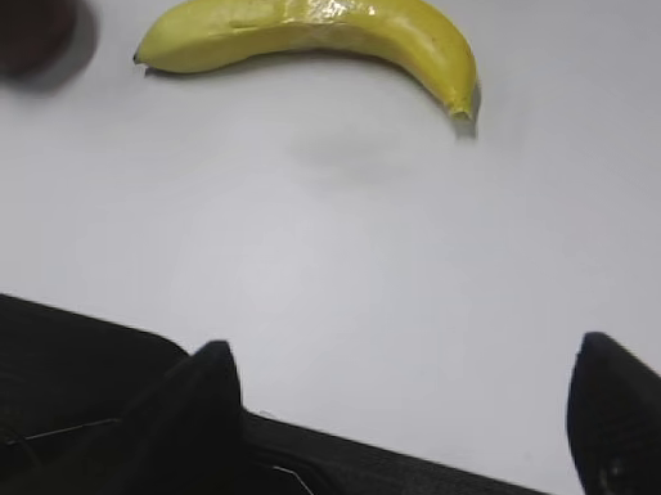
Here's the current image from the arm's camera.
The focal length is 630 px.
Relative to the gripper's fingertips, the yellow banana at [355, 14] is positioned 21 millimeters left, 53 millimeters up and 232 millimeters forward.
